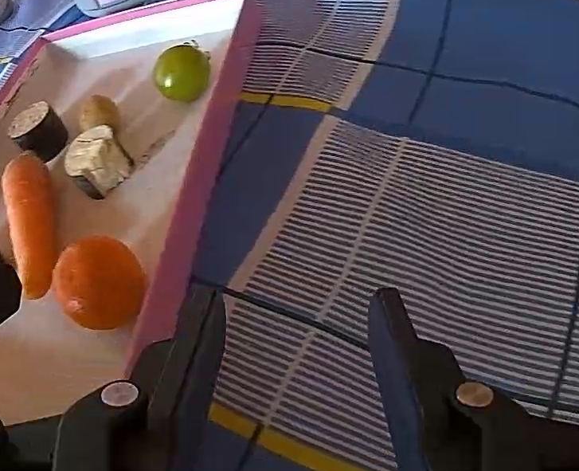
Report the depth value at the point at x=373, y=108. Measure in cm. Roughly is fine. 24cm
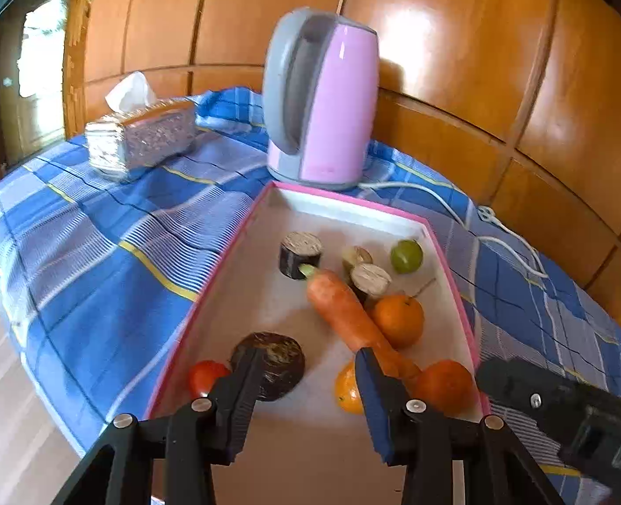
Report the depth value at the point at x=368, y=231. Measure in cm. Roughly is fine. 30cm
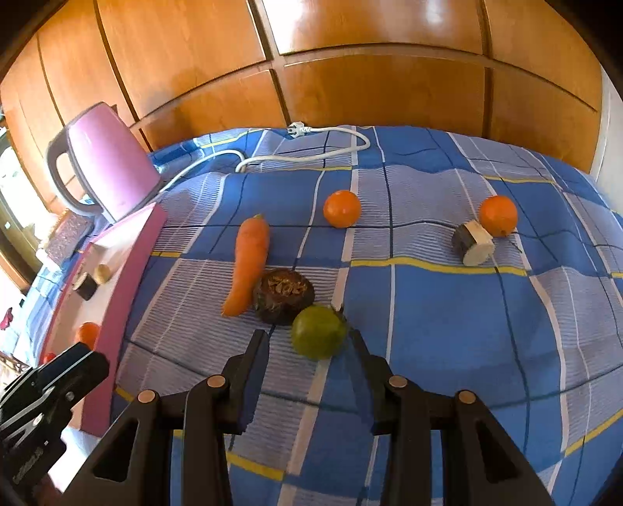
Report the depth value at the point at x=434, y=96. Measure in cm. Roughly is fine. 29cm
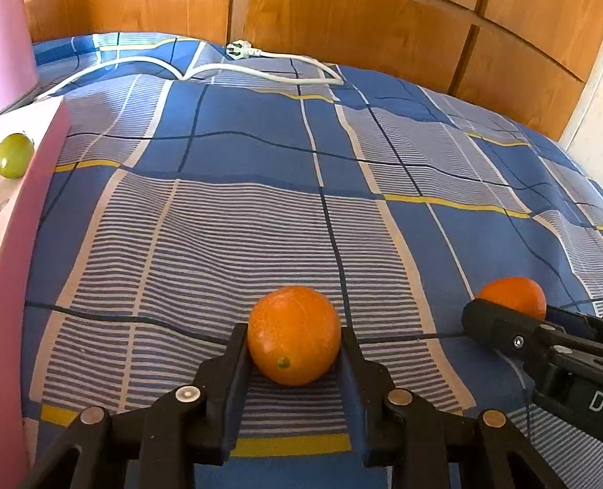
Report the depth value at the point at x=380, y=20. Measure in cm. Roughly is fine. 39cm
